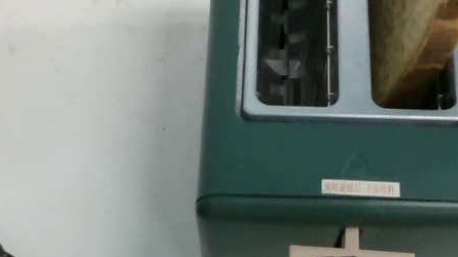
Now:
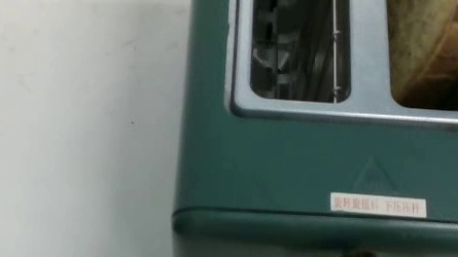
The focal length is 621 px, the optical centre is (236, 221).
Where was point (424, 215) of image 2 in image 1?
[398, 195]
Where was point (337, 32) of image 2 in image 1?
[330, 47]
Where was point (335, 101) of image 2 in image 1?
[328, 105]
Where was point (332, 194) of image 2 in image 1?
[323, 180]
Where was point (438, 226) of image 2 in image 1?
[410, 204]
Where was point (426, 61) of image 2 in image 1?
[405, 68]
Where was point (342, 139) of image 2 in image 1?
[331, 136]
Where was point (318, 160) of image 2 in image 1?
[312, 154]
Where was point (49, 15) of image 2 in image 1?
[89, 37]
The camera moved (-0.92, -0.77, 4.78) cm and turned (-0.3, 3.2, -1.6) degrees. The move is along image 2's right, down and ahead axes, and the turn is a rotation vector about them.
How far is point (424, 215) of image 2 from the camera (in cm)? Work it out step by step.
Match in image 1: (398, 195)
Lens distortion: small
With the camera's turn undone = (398, 195) rotated by (0.3, -3.2, 1.6) degrees = (362, 196)
Disparity in x = 362 - 424 = -62 px
Pixels from centre = 362 - 236 = 126 px
Depth = (focal length * move right - pixels from centre * move ahead) / disparity = (621 * (-0.92) - 126 * 4.78) / (-62) = (-571.32 - 602.28) / (-62) = -1173.6 / (-62) = 18.9 cm
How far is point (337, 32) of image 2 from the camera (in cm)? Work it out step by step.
Match in image 1: (330, 47)
Lens distortion: small
With the camera's turn undone = (330, 47) rotated by (0.3, -3.2, 1.6) degrees = (300, 47)
Disparity in x = 300 - 337 = -37 px
Pixels from centre = 300 - 236 = 64 px
Depth = (focal length * move right - pixels from centre * move ahead) / disparity = (621 * (-0.92) - 64 * 4.78) / (-37) = (-571.32 - 305.92) / (-37) = -877.24 / (-37) = 23.7 cm
